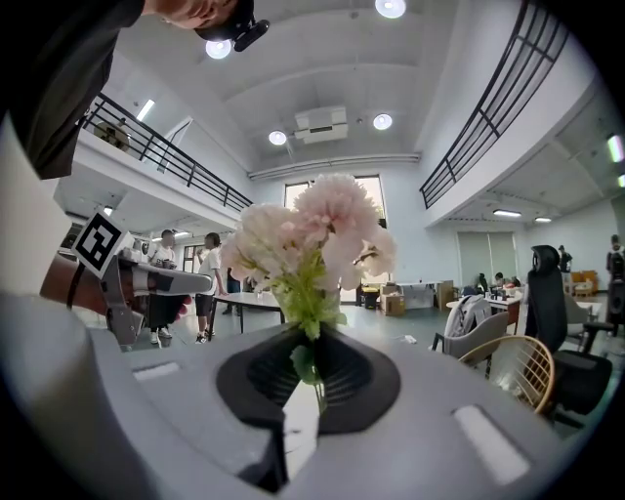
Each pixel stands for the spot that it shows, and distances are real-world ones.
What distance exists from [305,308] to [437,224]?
5.424 meters

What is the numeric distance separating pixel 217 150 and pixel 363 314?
652.0cm

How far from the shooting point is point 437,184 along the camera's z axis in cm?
320.6

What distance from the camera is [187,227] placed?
155.27 inches

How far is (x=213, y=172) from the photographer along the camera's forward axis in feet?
12.124

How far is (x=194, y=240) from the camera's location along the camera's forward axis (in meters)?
5.231

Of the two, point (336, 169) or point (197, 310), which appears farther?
point (336, 169)

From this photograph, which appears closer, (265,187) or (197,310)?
(197,310)

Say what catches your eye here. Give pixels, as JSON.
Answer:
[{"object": "blooms", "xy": [307, 234]}]

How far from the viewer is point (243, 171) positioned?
16.334 feet

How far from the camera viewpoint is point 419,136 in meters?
3.210

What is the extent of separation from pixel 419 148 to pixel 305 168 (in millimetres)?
3936

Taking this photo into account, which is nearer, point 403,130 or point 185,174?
point 185,174

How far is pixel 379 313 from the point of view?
3410 millimetres

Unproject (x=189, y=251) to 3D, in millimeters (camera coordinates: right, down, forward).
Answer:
(-5474, 91, 5390)

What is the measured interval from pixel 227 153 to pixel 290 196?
2778 mm

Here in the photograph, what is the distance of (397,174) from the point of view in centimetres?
436.1

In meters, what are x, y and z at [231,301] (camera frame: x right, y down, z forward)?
(-1.023, 0.645, 1.645)
